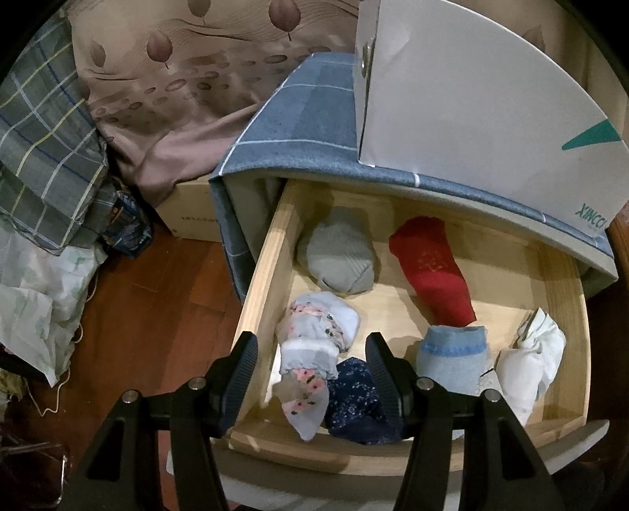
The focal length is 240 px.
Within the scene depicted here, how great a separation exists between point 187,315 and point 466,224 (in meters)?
0.62

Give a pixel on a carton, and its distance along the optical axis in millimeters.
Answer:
(189, 216), 550 millimeters

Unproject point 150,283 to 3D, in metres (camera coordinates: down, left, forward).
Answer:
(0.038, 0.465, 0.595)

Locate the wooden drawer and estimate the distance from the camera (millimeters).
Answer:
(267, 256), 185 millimeters

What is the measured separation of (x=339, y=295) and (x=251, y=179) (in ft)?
0.48

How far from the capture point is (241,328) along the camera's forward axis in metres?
0.16

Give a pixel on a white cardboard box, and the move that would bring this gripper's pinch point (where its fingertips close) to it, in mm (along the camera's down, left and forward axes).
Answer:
(472, 98), offset (-123, -84, -51)

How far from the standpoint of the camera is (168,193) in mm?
467

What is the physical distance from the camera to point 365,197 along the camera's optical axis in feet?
0.97

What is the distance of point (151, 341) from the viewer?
517 millimetres

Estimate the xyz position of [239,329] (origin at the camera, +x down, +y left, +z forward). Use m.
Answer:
(0.041, 0.049, 0.159)

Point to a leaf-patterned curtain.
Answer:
[177, 71]

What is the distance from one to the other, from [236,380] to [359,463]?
4.24 inches

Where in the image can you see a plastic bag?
[35,299]

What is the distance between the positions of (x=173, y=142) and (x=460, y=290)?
0.62 m

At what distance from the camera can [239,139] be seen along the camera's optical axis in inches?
6.12

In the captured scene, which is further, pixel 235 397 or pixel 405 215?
pixel 405 215

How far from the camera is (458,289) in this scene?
0.20 metres

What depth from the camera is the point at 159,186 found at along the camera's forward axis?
45.1 cm

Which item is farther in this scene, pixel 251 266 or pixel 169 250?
pixel 169 250

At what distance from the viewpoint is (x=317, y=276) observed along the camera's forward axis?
0.751 ft

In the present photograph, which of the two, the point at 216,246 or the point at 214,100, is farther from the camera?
the point at 216,246

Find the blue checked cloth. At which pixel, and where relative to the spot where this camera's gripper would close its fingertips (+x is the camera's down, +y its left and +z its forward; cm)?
(291, 130), offset (-13.8, 1.3, 2.6)
